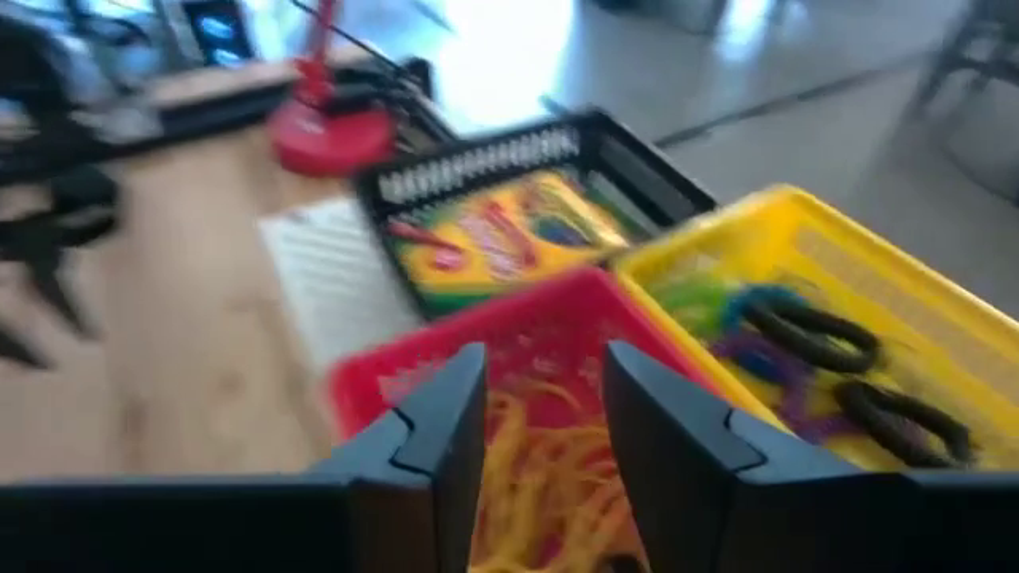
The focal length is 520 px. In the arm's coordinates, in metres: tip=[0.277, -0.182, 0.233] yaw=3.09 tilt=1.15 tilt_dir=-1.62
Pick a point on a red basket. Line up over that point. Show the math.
Red basket: at (546, 327)
Where the gripper would land: (535, 554)
Error right in the image: about 0.005 m
Error up in the image: about 0.073 m
Image right, in the arm's axes = (cos(yaw), sin(yaw)) = (cos(3.09), sin(3.09)) = (-0.999, 0.052)
Image up, in the arm's axes = (-sin(yaw), cos(yaw)) = (-0.052, -0.999)
Move = error right * image right + error up * image up = 0.005 * (-0.999, 0.052) + 0.073 * (-0.052, -0.999) = (-0.009, -0.073) m
Target = tip + move = (0.277, -0.182) + (-0.009, -0.073) = (0.268, -0.255) m
Distance to move = sqrt((-0.009)^2 + (-0.073)^2) = 0.074 m
Already lined up (within 0.02 m)? 0.074 >= 0.02, so no
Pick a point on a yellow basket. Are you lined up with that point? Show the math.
Yellow basket: at (776, 239)
Where the gripper would land: (535, 554)
Error right in the image: about 0.121 m
Error up in the image: about 0.131 m
Image right, in the arm's axes = (cos(yaw), sin(yaw)) = (cos(3.09), sin(3.09)) = (-0.999, 0.052)
Image up, in the arm's axes = (-sin(yaw), cos(yaw)) = (-0.052, -0.999)
Move = error right * image right + error up * image up = 0.121 * (-0.999, 0.052) + 0.131 * (-0.052, -0.999) = (-0.128, -0.125) m
Target = tip + move = (0.277, -0.182) + (-0.128, -0.125) = (0.149, -0.307) m
Distance to move = sqrt((-0.128)^2 + (-0.125)^2) = 0.179 m
Lined up (within 0.02 m)? 0.179 >= 0.02, so no
